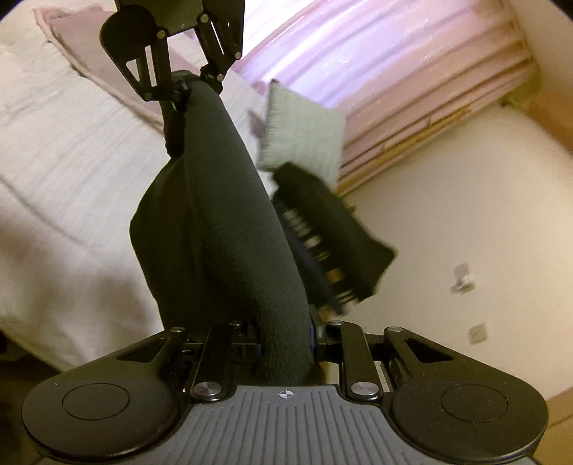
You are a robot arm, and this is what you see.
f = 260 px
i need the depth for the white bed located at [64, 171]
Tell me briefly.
Estimated at 0.450 m.

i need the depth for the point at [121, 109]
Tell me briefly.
Estimated at 0.640 m.

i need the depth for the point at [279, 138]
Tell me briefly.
Estimated at 1.014 m.

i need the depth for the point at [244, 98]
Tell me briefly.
Estimated at 1.223 m.

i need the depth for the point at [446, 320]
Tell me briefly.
Estimated at 1.392 m.

